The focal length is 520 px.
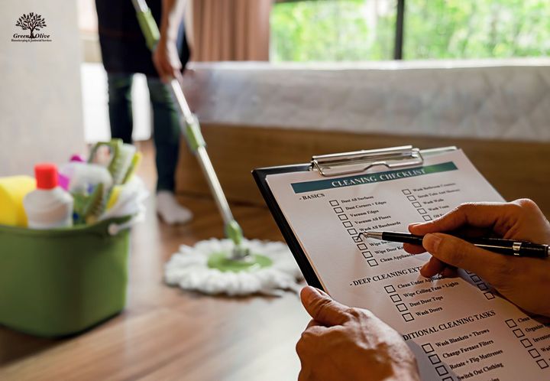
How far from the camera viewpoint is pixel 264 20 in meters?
4.00

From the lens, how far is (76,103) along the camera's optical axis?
108 centimetres

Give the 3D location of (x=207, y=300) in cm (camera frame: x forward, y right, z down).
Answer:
(117, -15, 25)

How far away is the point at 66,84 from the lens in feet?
3.40

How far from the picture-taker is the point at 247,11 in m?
4.04

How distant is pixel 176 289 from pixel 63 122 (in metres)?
0.45

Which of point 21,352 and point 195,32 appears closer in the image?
point 21,352

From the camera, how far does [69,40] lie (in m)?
0.98

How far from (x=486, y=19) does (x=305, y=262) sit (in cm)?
356

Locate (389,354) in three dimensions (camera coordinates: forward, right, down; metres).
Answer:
(0.42, 0.09, 0.13)

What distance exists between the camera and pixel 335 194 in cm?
58

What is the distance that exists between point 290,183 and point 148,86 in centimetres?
134

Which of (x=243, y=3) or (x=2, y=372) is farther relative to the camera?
(x=243, y=3)

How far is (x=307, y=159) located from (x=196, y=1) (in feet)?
9.45

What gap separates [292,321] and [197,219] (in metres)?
0.89

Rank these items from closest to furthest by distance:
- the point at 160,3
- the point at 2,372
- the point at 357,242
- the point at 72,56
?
1. the point at 357,242
2. the point at 2,372
3. the point at 72,56
4. the point at 160,3

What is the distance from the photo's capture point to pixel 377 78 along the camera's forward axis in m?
1.79

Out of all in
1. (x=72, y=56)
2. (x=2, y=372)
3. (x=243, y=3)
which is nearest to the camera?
(x=2, y=372)

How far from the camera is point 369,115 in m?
1.80

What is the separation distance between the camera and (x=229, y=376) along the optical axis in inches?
33.1

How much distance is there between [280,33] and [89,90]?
1.95 meters

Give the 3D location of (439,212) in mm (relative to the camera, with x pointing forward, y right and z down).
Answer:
(624, 197, 26)

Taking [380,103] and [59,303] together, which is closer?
[59,303]
